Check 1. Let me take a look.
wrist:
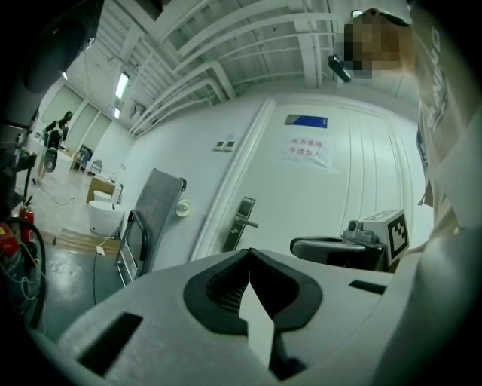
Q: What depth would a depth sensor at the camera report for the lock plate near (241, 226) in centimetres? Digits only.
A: 58.6
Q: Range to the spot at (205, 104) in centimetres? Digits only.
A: 141.9
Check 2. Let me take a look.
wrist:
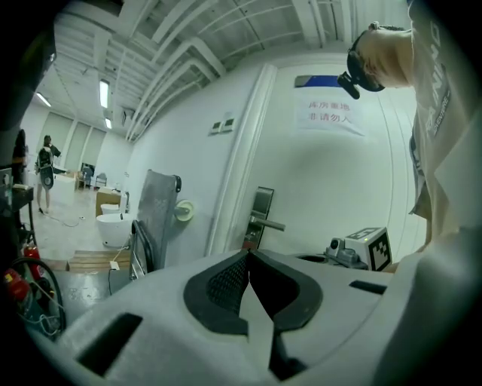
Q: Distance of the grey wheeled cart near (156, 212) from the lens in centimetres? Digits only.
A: 53.5
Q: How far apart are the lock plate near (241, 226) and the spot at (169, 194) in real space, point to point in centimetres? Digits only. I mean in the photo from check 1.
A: 48.1
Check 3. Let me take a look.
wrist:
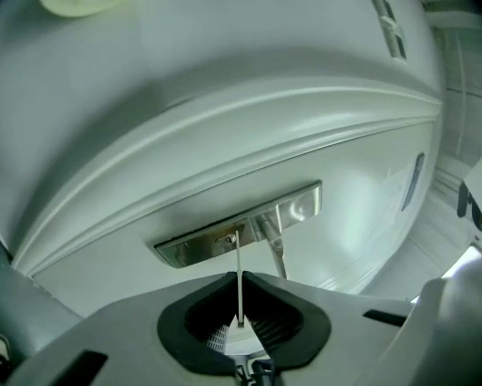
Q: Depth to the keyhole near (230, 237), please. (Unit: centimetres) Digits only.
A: 23.4
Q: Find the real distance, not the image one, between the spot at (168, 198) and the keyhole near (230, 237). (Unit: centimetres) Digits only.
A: 12.3
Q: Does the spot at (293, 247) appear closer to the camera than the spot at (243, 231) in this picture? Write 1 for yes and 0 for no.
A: 0
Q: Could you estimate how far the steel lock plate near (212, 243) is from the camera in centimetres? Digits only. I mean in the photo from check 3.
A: 23.1
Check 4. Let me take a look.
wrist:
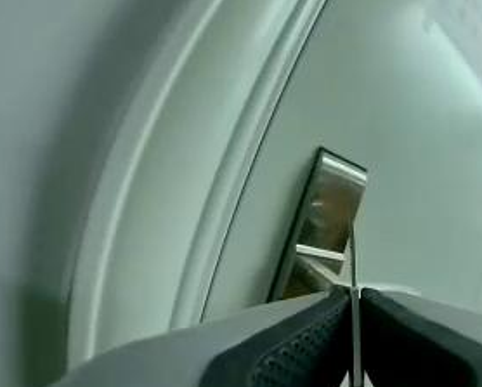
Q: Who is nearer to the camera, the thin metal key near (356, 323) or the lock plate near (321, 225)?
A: thin metal key
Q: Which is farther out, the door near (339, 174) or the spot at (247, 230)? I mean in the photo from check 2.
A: spot at (247, 230)
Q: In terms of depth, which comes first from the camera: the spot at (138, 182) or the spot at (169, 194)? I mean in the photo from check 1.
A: spot at (169, 194)
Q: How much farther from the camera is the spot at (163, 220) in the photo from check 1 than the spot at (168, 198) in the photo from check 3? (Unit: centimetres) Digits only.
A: 38.6
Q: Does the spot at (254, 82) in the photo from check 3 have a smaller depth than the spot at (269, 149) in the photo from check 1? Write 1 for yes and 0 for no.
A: 1
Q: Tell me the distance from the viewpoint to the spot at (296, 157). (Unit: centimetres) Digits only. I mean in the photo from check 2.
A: 41.4
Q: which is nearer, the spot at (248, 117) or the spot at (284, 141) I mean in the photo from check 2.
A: spot at (284, 141)
